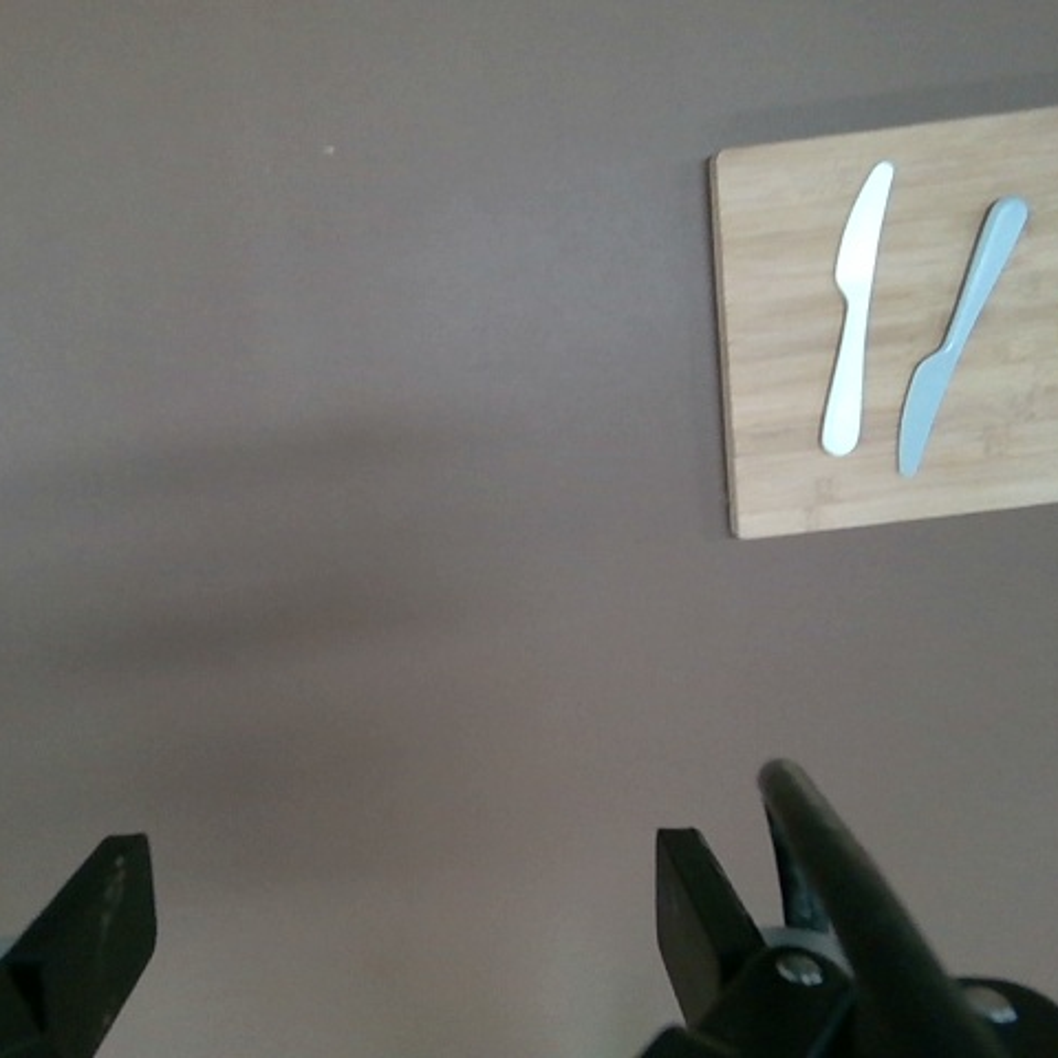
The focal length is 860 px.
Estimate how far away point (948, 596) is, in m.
0.571
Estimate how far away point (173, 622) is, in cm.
57.4
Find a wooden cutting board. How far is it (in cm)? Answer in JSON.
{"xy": [1039, 424], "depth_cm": 53.6}
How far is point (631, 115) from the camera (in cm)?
50.9
